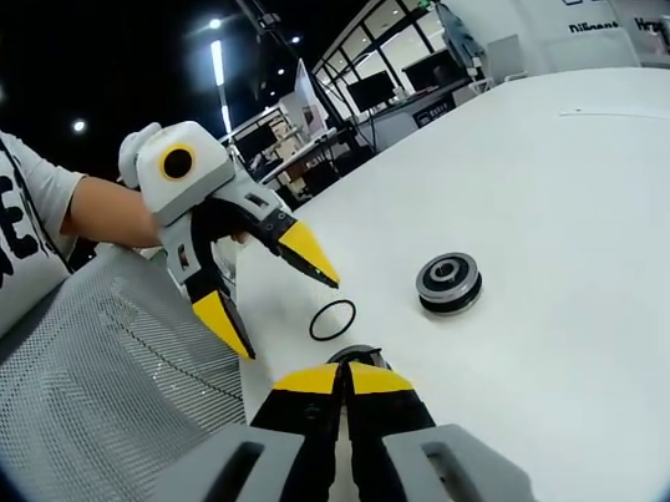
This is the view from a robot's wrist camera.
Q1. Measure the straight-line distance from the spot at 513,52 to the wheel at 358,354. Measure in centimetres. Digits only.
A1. 242.6

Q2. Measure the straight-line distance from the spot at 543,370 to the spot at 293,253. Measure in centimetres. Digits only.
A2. 15.8

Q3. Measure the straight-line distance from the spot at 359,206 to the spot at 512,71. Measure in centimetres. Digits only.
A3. 219.0

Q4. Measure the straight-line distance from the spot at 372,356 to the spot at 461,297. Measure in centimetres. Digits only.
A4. 6.2

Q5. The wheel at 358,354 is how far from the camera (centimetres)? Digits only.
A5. 14.1

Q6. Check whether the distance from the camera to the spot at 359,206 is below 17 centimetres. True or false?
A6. false

